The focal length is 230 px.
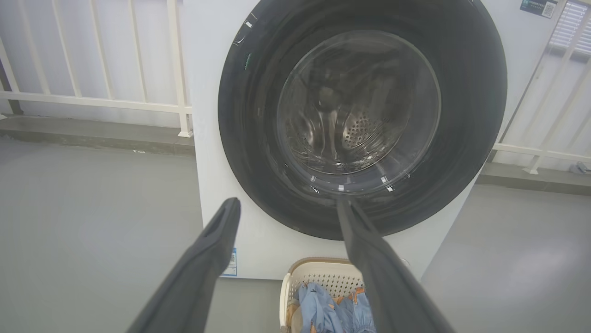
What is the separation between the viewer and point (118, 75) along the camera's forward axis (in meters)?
1.169

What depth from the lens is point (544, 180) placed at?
1.347 metres

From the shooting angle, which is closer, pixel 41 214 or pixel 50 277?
pixel 50 277

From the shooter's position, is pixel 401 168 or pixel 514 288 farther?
pixel 514 288

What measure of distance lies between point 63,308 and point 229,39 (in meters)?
0.692

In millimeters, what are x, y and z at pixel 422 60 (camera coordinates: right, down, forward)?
(204, -191, 359)

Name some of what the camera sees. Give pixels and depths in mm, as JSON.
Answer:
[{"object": "white railing", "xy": [92, 99], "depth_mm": 1207}]

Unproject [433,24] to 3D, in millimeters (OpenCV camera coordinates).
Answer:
(200, -223, 318)

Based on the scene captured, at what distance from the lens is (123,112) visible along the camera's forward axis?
133.4cm

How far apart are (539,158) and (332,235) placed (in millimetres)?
1746

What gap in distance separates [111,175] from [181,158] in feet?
1.053

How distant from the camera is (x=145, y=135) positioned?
1.277m

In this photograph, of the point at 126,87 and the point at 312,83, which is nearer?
the point at 312,83

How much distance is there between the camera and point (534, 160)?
4.620ft

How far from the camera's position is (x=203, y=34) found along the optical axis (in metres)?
0.341

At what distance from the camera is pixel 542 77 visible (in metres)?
1.217

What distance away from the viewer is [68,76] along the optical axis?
44.88 inches

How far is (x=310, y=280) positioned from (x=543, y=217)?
1.351 metres
